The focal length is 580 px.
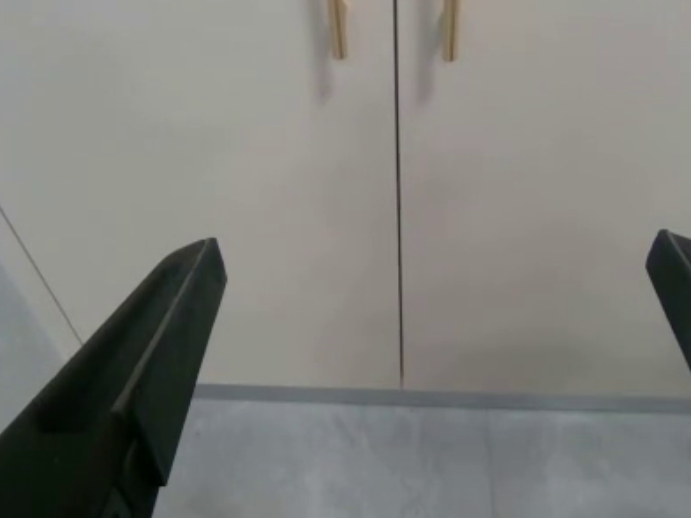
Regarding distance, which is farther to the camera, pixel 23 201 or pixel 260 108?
pixel 23 201

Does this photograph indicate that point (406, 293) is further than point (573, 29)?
Yes

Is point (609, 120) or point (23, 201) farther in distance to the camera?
point (23, 201)

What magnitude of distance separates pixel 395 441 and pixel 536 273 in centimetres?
33.8

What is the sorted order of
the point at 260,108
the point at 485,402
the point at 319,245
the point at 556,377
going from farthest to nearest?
the point at 485,402
the point at 556,377
the point at 319,245
the point at 260,108

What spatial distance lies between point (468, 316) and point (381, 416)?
10.22 inches

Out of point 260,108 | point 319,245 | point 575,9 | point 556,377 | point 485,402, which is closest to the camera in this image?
point 575,9

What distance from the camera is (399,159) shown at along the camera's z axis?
491 millimetres

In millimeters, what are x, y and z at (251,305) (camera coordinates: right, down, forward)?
(-100, 51, 627)

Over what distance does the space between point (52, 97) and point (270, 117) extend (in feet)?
0.574

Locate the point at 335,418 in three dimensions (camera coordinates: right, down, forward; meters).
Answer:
(-0.013, 0.224, 0.804)

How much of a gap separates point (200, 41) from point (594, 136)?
316mm

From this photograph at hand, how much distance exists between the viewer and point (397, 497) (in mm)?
722

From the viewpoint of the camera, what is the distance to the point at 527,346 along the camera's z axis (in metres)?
0.639

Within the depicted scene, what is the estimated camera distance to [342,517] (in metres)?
0.712

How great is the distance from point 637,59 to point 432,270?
0.851 ft

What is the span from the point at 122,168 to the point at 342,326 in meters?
0.270

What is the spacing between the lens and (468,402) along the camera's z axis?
2.589 feet

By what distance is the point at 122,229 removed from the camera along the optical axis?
1.881ft

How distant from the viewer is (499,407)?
2.595 ft

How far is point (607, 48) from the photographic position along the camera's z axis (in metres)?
0.411

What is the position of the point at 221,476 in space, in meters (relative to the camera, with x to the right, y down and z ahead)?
(-0.163, 0.287, 0.763)

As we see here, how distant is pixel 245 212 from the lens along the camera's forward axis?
54.3 cm
